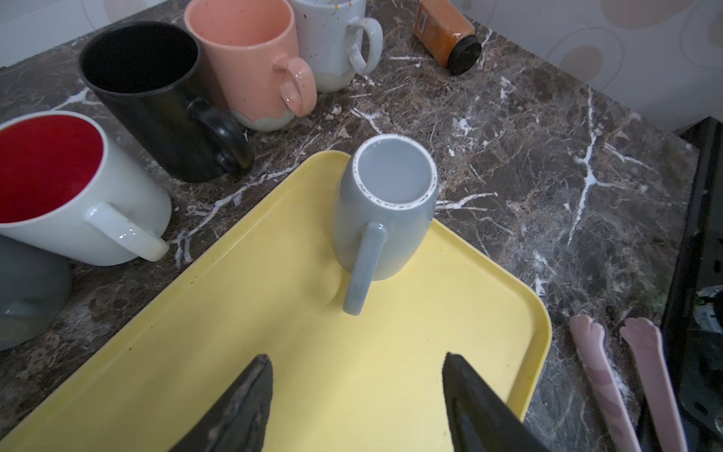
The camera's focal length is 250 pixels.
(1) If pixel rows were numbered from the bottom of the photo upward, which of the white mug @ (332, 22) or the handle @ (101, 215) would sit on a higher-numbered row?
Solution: The white mug.
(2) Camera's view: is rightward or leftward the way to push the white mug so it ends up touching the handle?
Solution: Leftward.
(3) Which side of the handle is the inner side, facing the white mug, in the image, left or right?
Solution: Right.
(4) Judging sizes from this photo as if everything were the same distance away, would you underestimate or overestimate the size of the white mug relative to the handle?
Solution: Underestimate.
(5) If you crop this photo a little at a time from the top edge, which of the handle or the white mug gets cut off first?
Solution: The white mug.
